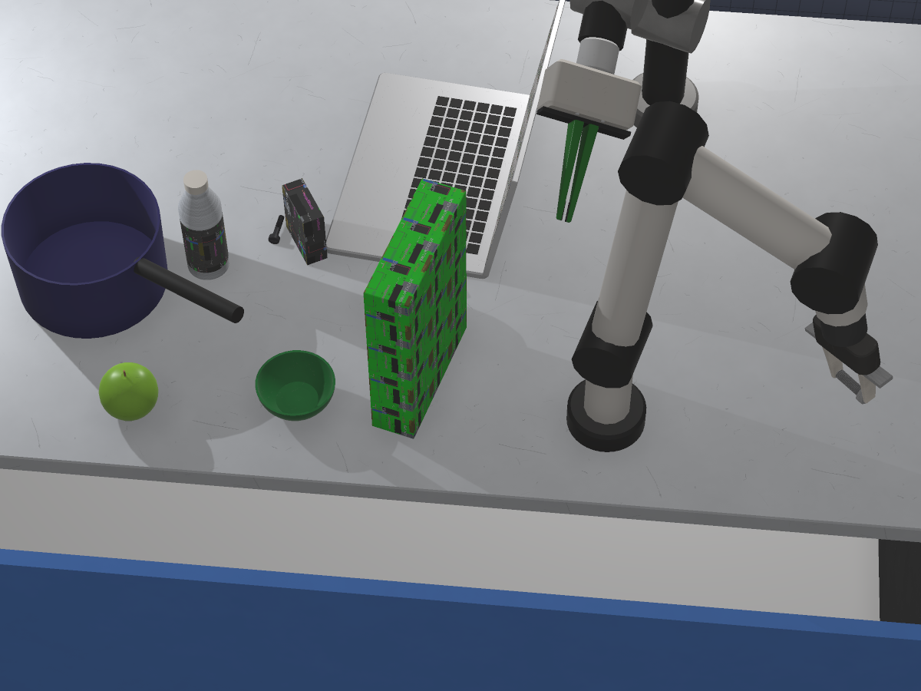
Tell me the distance from the viewpoint to the bolt at (x=850, y=385). Give it in feet. Number only.
8.1
Now find how far the box at (x=305, y=221) is from the bolt at (x=850, y=385). Give it in feet. Number only.
2.4
The spot at (x=316, y=151) is how far from the camera, in feet? Number only.
9.8
How far away does the laptop at (x=439, y=150) sit from the point where this was shot, in feet? Number only.
9.7
please estimate depth for the bottle at (x=203, y=228)
Give it in feet. Number only.
9.1
Depth reading at the box at (x=305, y=221), in feet? Number only.
9.2
How much distance lies between the laptop at (x=439, y=150) and the bottle at (x=203, y=228), point to point, in feet? Number only.
1.2
the spot at (x=243, y=200) further than 13 feet from cam
Yes or no?
No
